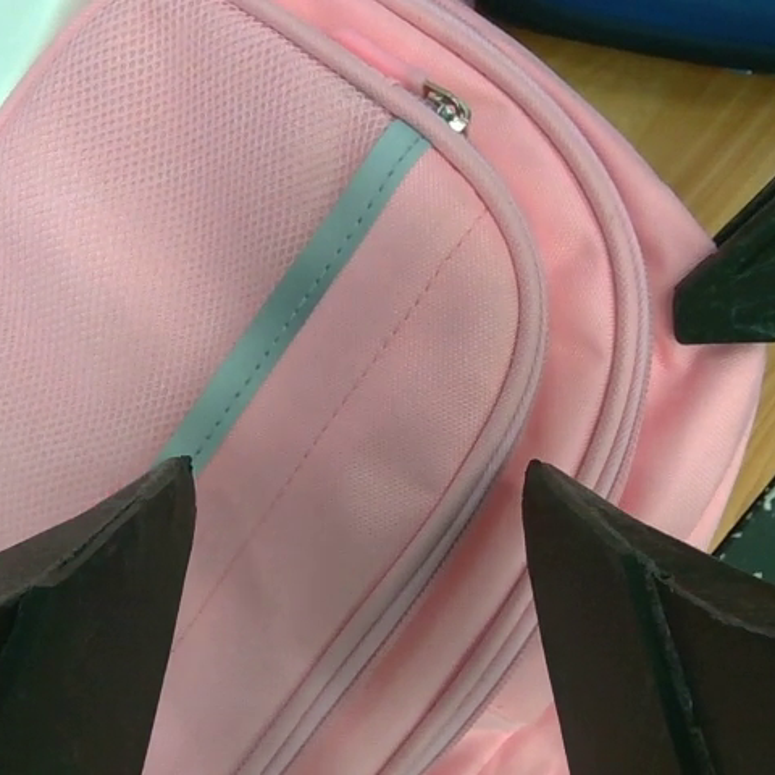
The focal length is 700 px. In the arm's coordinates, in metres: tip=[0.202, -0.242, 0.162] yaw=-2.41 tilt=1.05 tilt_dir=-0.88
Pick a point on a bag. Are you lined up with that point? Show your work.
Bag: at (293, 254)
Going straight down, the gripper lands at: (355, 477)
Gap right in the picture ≈ -0.015 m
Gap up in the picture ≈ 0.050 m
Picture right, in the arm's axes = (cos(yaw), sin(yaw)) = (cos(-2.41), sin(-2.41)) = (-0.744, -0.668)
Picture up, in the arm's axes = (-sin(yaw), cos(yaw)) = (0.668, -0.744)
Move = gap right · picture right + gap up · picture up = -0.015 · (-0.744, -0.668) + 0.050 · (0.668, -0.744) = (0.045, -0.027) m
New position = tip + move = (0.202, -0.242) + (0.045, -0.027) = (0.247, -0.269) m
Length of the move = √(0.045² + (-0.027)²) = 0.052 m
Lined up (within 0.02 m)? 0.052 ≥ 0.02, so no
